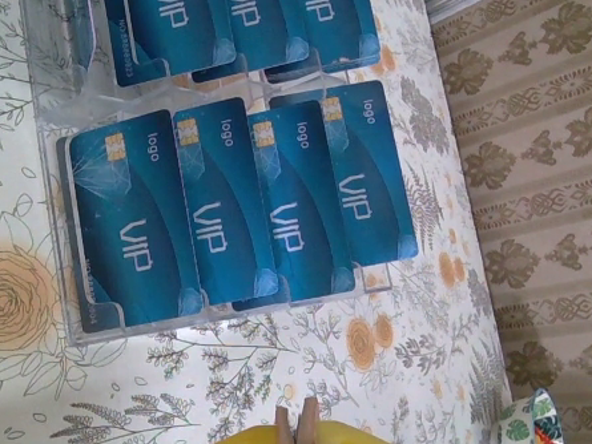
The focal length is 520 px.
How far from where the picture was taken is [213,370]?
26.6 centimetres

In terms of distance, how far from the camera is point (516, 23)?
728 mm

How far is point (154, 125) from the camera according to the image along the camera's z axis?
8.52 inches

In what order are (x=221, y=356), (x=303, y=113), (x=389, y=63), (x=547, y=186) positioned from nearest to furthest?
(x=303, y=113) → (x=221, y=356) → (x=389, y=63) → (x=547, y=186)

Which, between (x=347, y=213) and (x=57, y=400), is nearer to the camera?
(x=57, y=400)

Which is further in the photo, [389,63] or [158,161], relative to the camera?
[389,63]

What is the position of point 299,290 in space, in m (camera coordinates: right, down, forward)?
(0.002, 0.029, 0.219)

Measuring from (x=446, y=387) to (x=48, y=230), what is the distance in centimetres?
40.7

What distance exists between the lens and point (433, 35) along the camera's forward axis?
0.797 m

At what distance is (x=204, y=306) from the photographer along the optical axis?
21.1 centimetres

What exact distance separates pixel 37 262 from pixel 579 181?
2.154 feet

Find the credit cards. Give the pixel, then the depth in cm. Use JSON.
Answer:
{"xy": [246, 208], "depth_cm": 21.8}

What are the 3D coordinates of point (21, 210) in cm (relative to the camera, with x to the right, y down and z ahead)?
(-11.1, -0.5, 20.8)

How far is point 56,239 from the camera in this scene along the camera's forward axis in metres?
0.216

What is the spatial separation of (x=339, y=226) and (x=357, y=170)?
0.107 feet

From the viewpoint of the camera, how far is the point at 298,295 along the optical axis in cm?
21.8

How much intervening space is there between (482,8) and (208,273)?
27.56 inches

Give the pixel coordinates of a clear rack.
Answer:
(96, 319)

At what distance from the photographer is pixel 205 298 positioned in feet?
0.692
